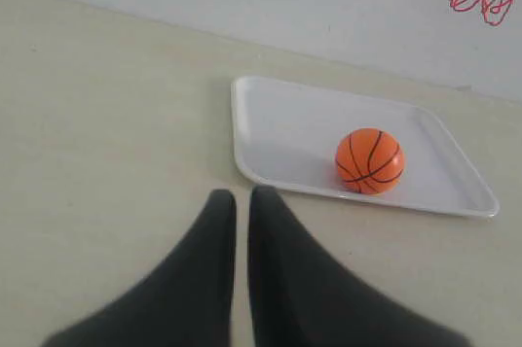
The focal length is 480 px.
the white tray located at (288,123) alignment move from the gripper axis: Right: 2 inches / down: 5 inches
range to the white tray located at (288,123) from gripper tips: 16 inches
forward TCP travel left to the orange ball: 11 inches
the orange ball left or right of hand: Right
